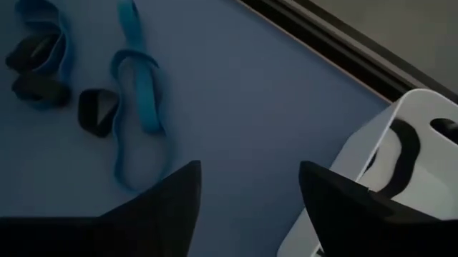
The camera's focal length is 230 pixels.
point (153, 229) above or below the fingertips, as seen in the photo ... below
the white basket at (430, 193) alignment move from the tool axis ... 195 millimetres to the right; 89 millimetres down
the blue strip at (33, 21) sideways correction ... 226 millimetres to the left
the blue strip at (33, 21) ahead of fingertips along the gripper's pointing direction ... 181 millimetres
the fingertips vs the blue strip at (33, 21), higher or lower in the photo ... lower
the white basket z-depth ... 236 millimetres
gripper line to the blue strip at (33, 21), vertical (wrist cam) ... 78 millimetres up
